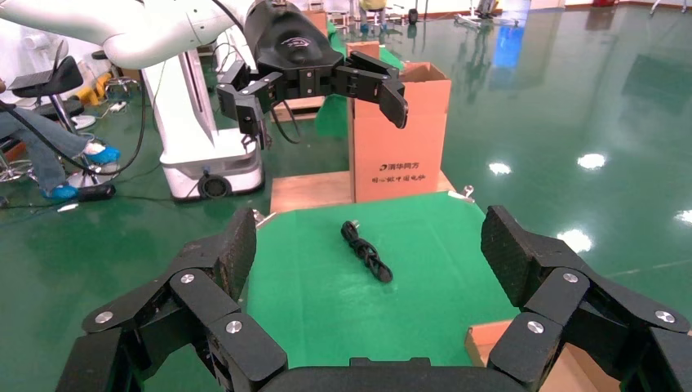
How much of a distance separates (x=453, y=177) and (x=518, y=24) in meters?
4.962

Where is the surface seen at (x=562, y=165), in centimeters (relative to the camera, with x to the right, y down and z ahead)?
(153.0, -24.7, 252.5)

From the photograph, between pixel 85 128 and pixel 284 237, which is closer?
pixel 284 237

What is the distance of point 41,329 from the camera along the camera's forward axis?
166.3 centimetres

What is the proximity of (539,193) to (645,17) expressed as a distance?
6.337 m

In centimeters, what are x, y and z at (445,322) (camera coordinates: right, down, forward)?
(18.4, 23.1, 67.1)

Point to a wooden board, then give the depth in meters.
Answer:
(314, 190), 2.449 meters

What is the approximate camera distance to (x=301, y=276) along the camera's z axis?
0.782 meters

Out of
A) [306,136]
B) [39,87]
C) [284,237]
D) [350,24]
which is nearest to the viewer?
[284,237]

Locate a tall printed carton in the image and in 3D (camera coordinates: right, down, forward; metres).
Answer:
(400, 139), at (0.239, -0.280, 1.645)

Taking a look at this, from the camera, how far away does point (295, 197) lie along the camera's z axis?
2393 millimetres

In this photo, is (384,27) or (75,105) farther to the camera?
(384,27)

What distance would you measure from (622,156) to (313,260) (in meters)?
2.813

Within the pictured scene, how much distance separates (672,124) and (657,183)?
1149mm

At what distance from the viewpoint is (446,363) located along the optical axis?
0.602m

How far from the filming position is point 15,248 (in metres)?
2.154

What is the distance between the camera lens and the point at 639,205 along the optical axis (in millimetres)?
2132

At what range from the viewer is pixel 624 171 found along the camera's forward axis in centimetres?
243.9

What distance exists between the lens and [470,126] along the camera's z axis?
3.101 meters

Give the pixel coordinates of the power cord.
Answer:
(365, 254)
